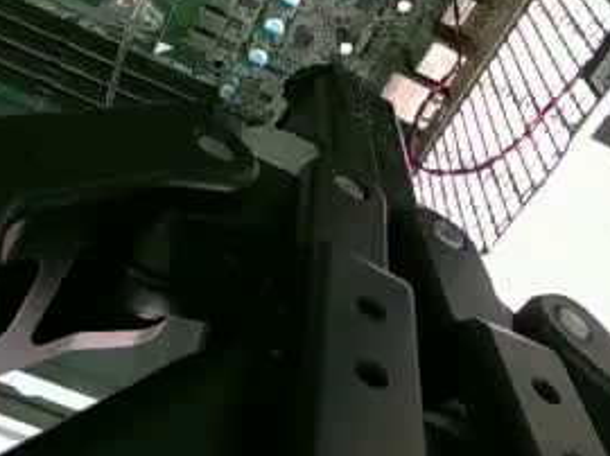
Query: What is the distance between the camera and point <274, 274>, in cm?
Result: 11.2 centimetres
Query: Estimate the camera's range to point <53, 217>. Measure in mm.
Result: 95 millimetres
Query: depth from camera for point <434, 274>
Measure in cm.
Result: 11.8 centimetres
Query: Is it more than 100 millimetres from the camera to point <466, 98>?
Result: yes
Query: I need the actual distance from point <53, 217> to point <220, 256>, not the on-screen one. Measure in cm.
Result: 2.4 centimetres
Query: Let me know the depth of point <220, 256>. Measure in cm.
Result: 11.1 centimetres
